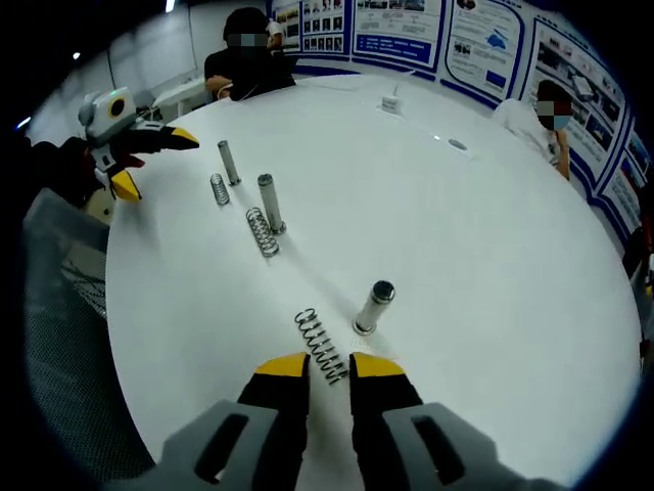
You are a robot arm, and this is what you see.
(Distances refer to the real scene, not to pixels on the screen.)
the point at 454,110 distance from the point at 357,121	44.2 cm
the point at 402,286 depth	16.1 cm
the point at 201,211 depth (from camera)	20.7 cm
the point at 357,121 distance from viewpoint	34.9 cm
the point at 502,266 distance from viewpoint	17.2 cm
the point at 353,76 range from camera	72.6 cm
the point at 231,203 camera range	21.3 cm
